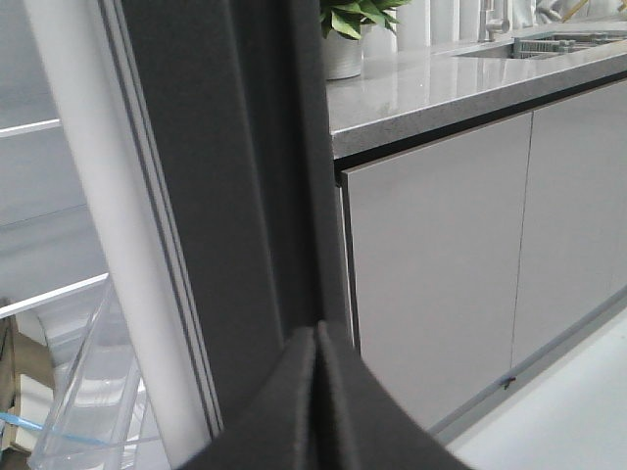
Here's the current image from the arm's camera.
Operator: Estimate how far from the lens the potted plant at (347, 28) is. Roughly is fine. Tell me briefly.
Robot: I'd estimate 98 cm.
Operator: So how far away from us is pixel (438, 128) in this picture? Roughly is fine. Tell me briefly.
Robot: Somewhere near 84 cm.
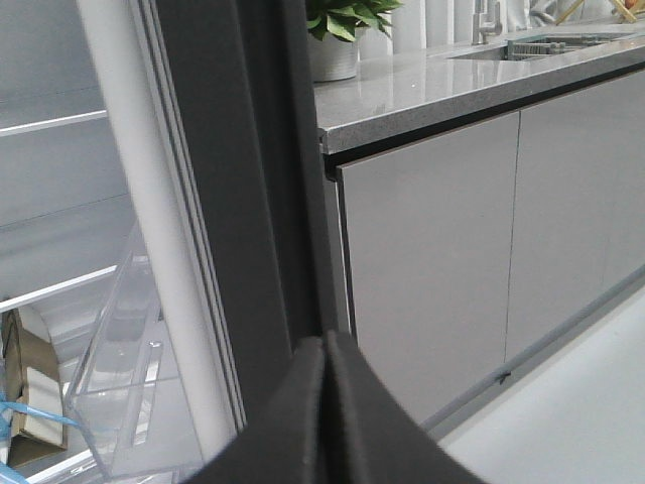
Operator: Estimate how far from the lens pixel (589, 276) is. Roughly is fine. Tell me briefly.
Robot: I'd estimate 135 cm.
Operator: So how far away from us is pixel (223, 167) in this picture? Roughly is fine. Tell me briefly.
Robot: Somewhere near 21 cm.
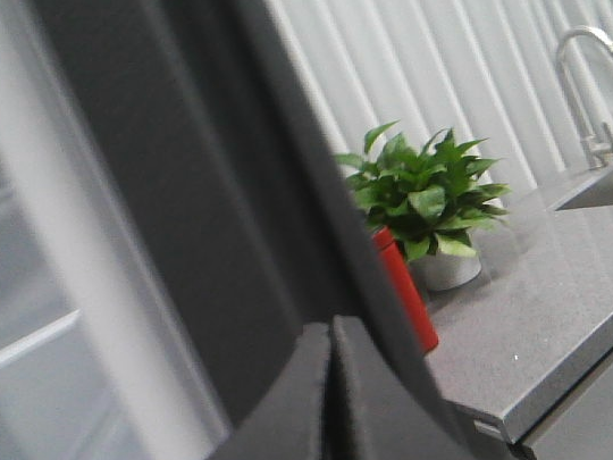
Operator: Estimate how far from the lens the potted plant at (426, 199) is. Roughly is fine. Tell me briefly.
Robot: I'd estimate 104 cm.
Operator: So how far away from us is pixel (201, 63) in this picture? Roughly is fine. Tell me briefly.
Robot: Somewhere near 18 cm.
